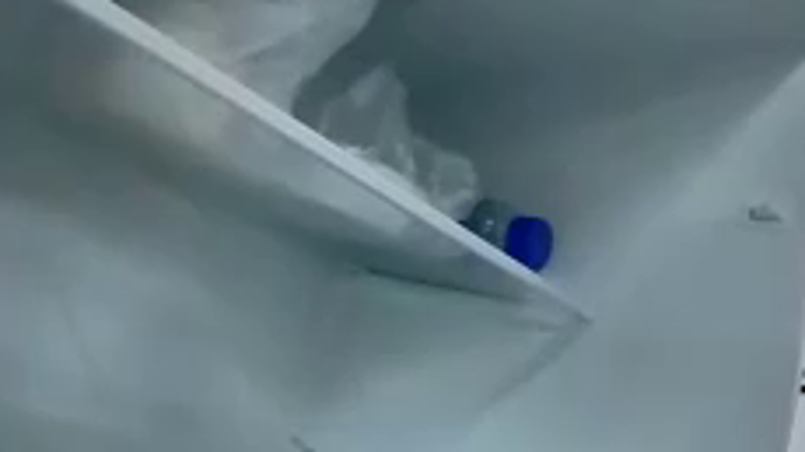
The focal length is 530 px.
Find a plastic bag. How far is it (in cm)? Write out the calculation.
Location: (369, 117)
Edges: (343, 88), (467, 212)
Size in pixels = √((467 − 343)² + (212 − 88)²) = 175 px
Physical size ≈ 12.0 cm
Distance = focal length × physical size / size in pixels = 530 × 12.0 / 175 = 36.3 cm
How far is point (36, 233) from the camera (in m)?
0.36
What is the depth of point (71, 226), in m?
0.38
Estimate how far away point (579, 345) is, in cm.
37.2
